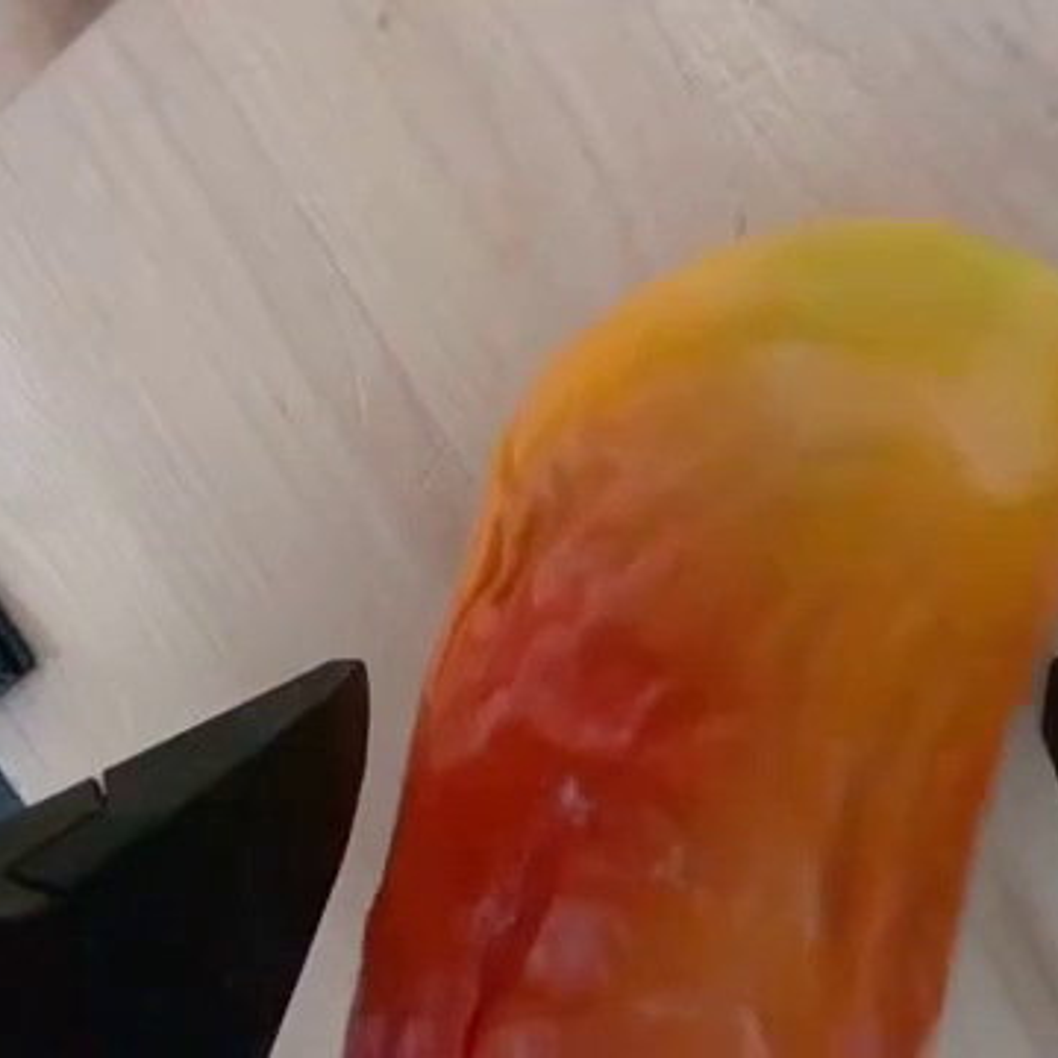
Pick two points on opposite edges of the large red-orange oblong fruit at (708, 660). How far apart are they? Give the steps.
Actual span ≈ 4.7 cm
Edges: (461, 583), (997, 750)
Span in the image = √((997 − 461)² + (750 − 583)²) = 561 px
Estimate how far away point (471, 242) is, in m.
0.114
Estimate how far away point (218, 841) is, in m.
0.075
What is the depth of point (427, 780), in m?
0.081
